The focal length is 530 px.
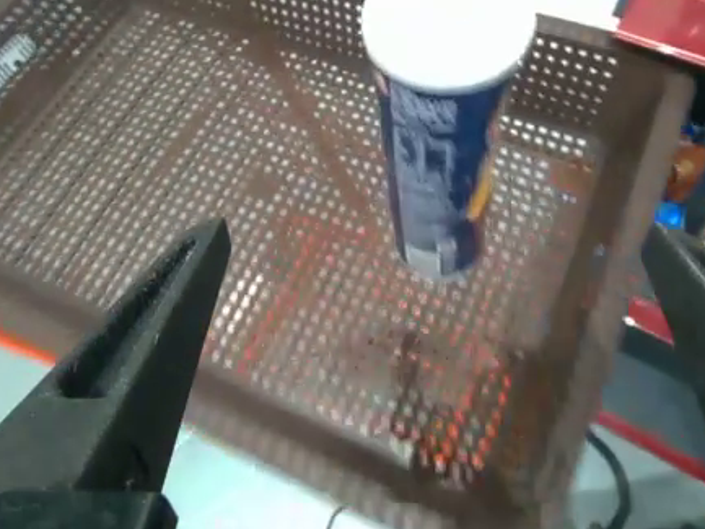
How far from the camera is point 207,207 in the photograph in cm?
44.9

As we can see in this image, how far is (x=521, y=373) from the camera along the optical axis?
35.5 centimetres

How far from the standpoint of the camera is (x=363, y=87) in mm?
472

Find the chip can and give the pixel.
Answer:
[442, 140]

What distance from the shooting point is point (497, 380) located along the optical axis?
35.9cm

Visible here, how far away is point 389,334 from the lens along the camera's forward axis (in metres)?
0.39
